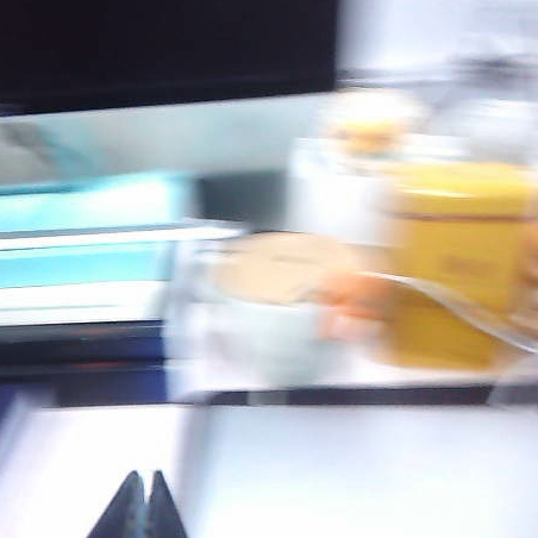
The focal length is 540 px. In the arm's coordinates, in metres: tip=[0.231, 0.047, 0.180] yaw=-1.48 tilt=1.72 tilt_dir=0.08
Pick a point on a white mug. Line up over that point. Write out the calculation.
White mug: pixel (273, 310)
Where the gripper would land: below the picture
Error right in the picture: about 0.041 m
Error up in the picture: about 0.220 m
Picture right, in the arm's axes = (cos(yaw), sin(yaw)) = (cos(-1.48), sin(-1.48)) = (0.091, -0.996)
Picture up, in the arm's axes = (-sin(yaw), cos(yaw)) = (0.996, 0.091)
Move = error right * picture right + error up * picture up = 0.041 * (0.091, -0.996) + 0.220 * (0.996, 0.091) = (0.223, -0.021) m
Goal = tip + move = (0.231, 0.047) + (0.223, -0.021) = (0.454, 0.026) m
Length of the move = sqrt(0.223^2 + (-0.021)^2) = 0.224 m
Already lined up (within 0.02 m)? 0.224 >= 0.02, so no
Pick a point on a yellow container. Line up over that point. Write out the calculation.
Yellow container: pixel (462, 262)
Where the gripper would land: below the picture
Error right in the picture: about 0.162 m
Error up in the picture: about 0.246 m
Picture right, in the arm's axes = (cos(yaw), sin(yaw)) = (cos(-1.48), sin(-1.48)) = (0.091, -0.996)
Picture up, in the arm's axes = (-sin(yaw), cos(yaw)) = (0.996, 0.091)
Move = error right * picture right + error up * picture up = 0.162 * (0.091, -0.996) + 0.246 * (0.996, 0.091) = (0.260, -0.139) m
Goal = tip + move = (0.231, 0.047) + (0.260, -0.139) = (0.491, -0.092) m
Length of the move = sqrt(0.260^2 + (-0.139)^2) = 0.295 m
Already lined up (within 0.02 m)? 0.295 >= 0.02, so no
